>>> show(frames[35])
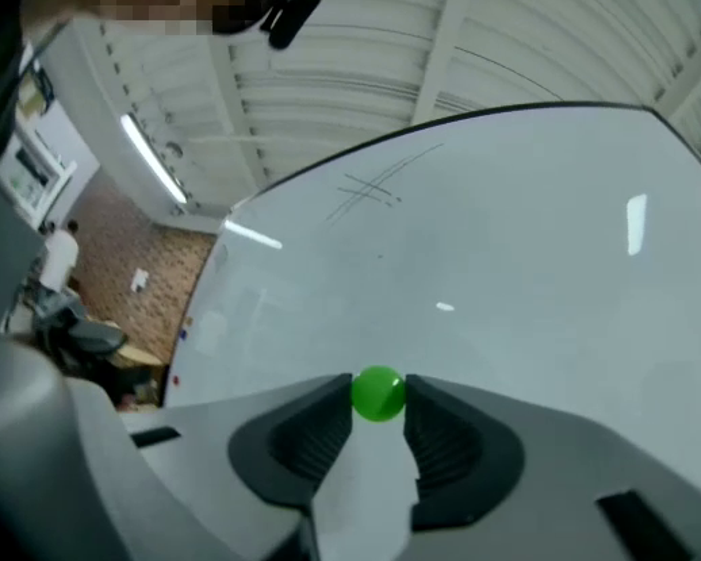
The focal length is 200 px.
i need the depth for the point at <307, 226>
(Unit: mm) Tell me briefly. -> Its depth is about 352 mm.
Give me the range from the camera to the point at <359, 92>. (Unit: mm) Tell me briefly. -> It's 1166 mm away.
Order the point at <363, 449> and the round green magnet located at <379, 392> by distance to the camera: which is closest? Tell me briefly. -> The closer one is the round green magnet located at <379, 392>.
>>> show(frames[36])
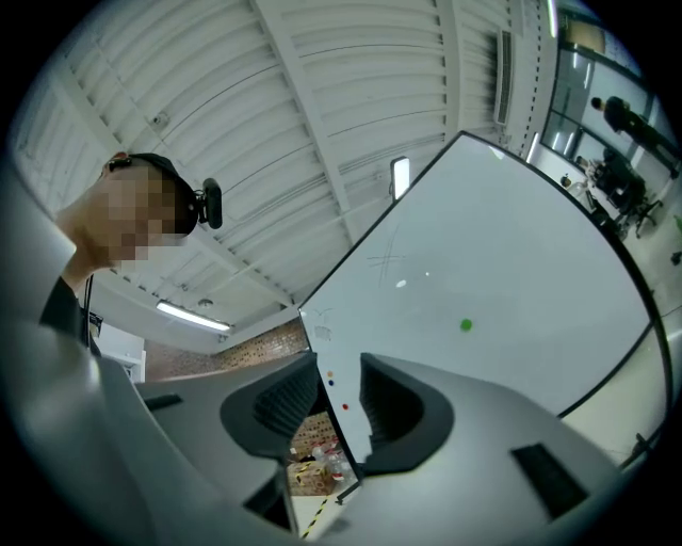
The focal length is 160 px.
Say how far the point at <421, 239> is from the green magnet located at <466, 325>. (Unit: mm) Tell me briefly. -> That's roughly 306 mm.
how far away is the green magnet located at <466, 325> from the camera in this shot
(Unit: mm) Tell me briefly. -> The green magnet located at <466, 325> sits about 374 mm away.
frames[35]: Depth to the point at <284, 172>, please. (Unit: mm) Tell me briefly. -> It's roughly 2108 mm from the lens.
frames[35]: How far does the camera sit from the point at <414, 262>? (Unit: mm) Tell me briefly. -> Maybe 209 mm.
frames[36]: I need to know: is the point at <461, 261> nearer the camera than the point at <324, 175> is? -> Yes
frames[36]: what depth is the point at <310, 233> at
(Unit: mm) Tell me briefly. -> The point at <310, 233> sits about 1965 mm away.
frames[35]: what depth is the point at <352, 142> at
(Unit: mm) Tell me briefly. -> 1587 mm.
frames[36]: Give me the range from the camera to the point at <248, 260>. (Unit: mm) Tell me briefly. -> Somewhere near 2101 mm.
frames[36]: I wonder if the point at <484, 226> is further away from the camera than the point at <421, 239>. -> No
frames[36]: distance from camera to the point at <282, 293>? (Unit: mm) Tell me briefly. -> I'd estimate 2917 mm.
